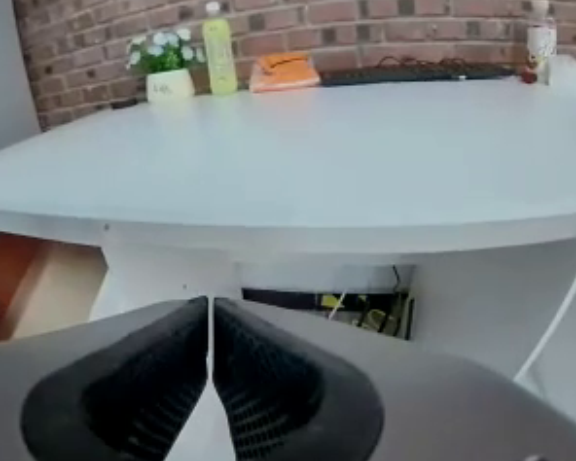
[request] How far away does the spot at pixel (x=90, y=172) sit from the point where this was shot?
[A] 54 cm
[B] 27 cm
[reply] B
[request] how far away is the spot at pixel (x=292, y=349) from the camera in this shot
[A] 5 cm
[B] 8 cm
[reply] B
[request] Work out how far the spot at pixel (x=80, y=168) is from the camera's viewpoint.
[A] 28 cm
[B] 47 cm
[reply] A
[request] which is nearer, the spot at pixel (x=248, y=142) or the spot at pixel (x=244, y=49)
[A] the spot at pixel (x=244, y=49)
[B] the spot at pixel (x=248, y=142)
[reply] B
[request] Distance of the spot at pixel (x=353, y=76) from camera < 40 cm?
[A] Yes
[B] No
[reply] B
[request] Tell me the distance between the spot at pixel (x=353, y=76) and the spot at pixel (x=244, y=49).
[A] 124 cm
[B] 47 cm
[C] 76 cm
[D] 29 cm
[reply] D
